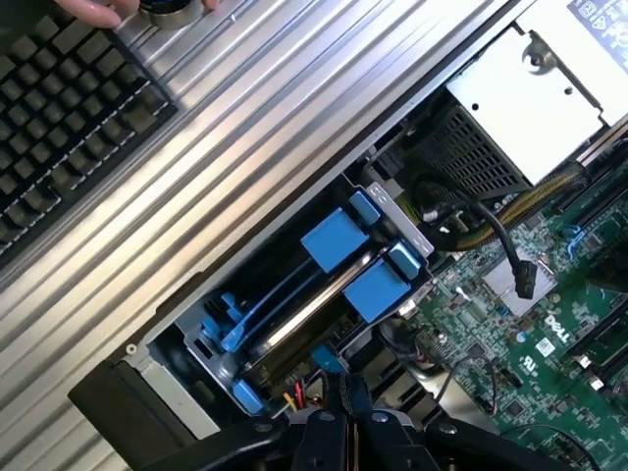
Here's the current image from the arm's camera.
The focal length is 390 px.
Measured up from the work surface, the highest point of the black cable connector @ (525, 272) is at 10.9 cm.
